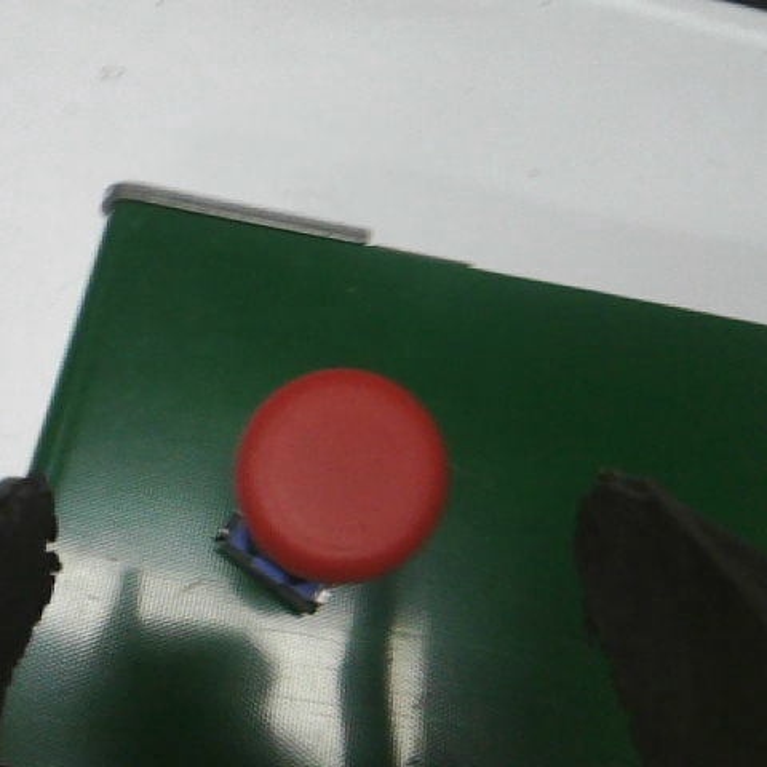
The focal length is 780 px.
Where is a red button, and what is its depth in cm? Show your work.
Location: (342, 456)
Opposite edges: (342, 369), (342, 582)
Size in pixels = 582 - 369 = 213 px
Actual size ≈ 3.9 cm
Depth = focal length × actual size / size in pixels = 780 × 3.9 / 213 = 14.3 cm
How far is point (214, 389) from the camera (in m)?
0.21
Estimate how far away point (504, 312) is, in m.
0.23
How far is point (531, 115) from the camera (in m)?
0.34
